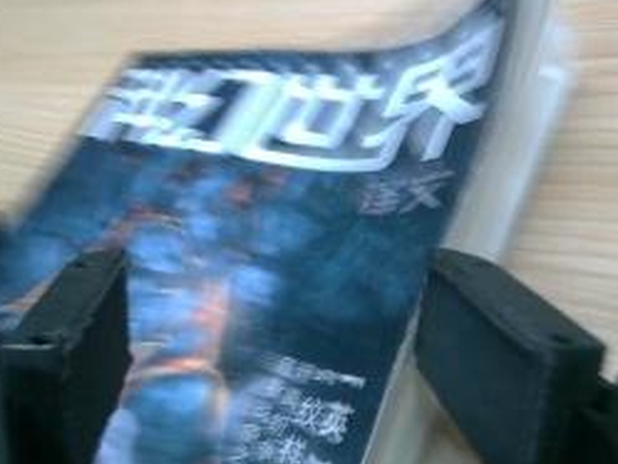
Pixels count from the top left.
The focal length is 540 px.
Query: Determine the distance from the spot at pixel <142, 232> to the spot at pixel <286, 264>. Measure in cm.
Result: 5.9 centimetres
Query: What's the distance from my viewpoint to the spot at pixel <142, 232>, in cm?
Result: 17.8 centimetres
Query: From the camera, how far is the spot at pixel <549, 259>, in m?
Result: 0.139 metres
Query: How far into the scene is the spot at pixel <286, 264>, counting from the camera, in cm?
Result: 14.8 centimetres
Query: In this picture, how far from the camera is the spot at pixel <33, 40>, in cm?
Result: 34.2 centimetres
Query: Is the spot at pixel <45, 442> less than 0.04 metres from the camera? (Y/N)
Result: N
